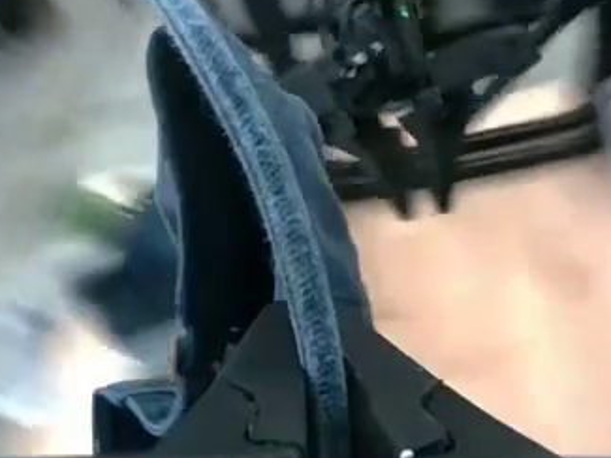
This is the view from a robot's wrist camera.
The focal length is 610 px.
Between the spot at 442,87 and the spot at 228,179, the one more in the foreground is the spot at 228,179.
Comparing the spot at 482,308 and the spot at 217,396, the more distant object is the spot at 482,308.
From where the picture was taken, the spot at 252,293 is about 13.4 centimeters away.
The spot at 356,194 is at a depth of 79.8 centimeters.
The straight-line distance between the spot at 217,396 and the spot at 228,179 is 6.7 centimeters.
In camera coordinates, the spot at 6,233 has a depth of 259.8 centimeters.
